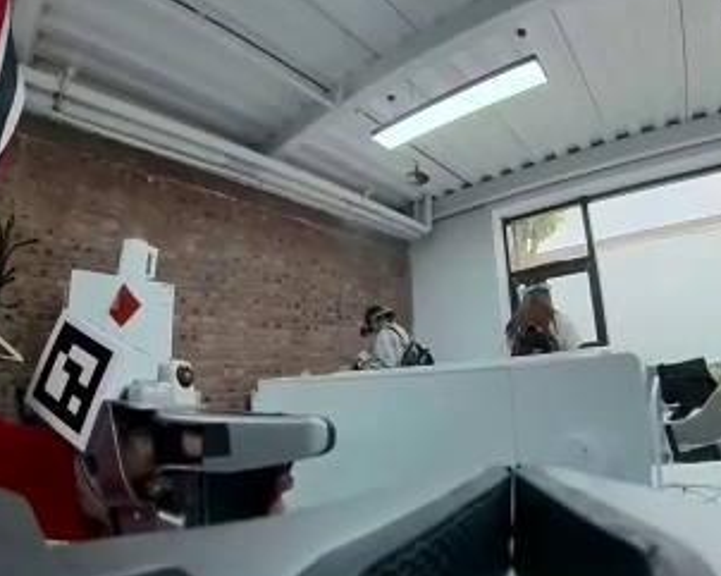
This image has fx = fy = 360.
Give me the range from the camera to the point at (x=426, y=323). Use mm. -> 3848 millimeters.
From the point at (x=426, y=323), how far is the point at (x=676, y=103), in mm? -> 3151 millimeters.
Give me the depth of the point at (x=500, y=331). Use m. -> 3.190 meters.
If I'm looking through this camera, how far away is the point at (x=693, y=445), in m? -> 1.037 meters.
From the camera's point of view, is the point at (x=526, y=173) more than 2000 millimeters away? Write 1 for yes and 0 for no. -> 1
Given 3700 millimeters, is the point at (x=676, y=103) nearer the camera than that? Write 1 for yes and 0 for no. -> 1
